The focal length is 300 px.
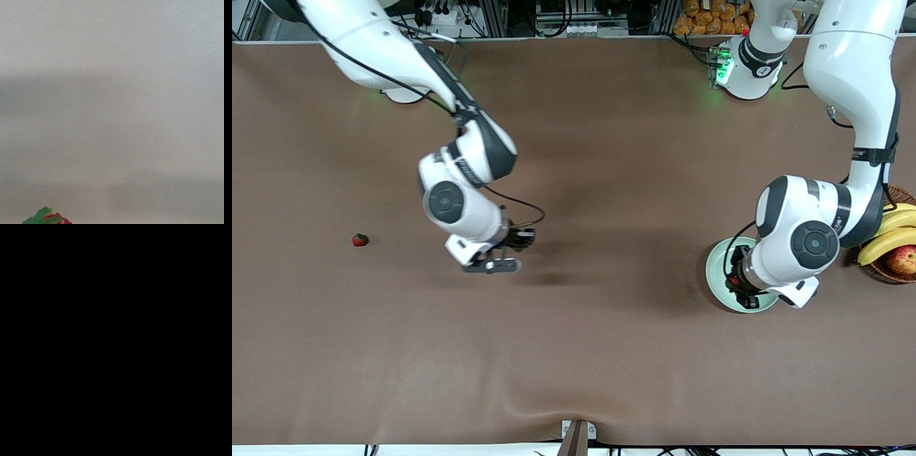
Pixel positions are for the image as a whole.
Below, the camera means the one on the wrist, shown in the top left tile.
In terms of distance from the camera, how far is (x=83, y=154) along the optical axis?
21.8 cm

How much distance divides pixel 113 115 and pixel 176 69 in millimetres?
51

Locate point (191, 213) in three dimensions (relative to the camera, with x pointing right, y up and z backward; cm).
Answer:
(5.6, -7.3, -22.0)

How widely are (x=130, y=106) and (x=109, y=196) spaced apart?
0.224 ft

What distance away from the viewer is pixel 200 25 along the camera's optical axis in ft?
0.660

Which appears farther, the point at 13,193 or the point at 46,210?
the point at 13,193

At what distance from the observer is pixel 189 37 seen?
20.3 cm

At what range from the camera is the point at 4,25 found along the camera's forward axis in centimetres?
20.7

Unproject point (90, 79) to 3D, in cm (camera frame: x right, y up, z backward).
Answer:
(-1.5, 2.2, -21.0)

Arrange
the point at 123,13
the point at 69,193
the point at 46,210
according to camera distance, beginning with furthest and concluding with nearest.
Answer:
the point at 69,193 → the point at 123,13 → the point at 46,210

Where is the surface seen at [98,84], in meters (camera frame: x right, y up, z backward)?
(-0.009, 0.018, -0.210)

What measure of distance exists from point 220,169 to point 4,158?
0.155 m

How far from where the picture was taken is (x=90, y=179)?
0.221 metres

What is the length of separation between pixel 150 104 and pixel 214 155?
55 millimetres

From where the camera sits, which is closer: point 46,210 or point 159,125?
point 46,210

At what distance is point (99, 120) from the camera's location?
214 mm

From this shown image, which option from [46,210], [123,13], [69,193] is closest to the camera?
[46,210]

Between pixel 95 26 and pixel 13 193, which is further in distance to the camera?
pixel 13 193

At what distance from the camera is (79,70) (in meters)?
0.209

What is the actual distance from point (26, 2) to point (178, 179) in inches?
6.30

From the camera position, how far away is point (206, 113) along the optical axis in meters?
0.209

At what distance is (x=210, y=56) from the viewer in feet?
0.668
